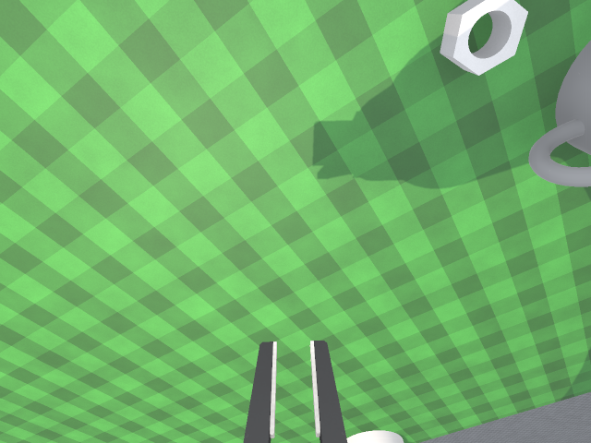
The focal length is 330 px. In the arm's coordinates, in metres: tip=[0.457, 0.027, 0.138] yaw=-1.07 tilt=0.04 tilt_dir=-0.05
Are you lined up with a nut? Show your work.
Nut: pixel (498, 41)
Going straight down, the gripper lands at: (287, 205)
Gap right in the picture ≈ 0.112 m
Gap up in the picture ≈ 0.102 m
Picture right, in the arm's axes = (cos(yaw), sin(yaw)) = (cos(-1.07), sin(-1.07)) = (0.480, -0.877)
Picture up, in the arm's axes = (-sin(yaw), cos(yaw)) = (0.877, 0.480)
Move = gap right × picture right + gap up × picture up = 0.112 × (0.480, -0.877) + 0.102 × (0.877, 0.480) = (0.143, -0.049) m
New position = tip + move = (0.457, 0.027) + (0.143, -0.049) = (0.600, -0.022) m
Length of the move = √(0.143² + (-0.049)²) = 0.151 m
Lined up (within 0.02 m)? 0.151 ≥ 0.02, so no
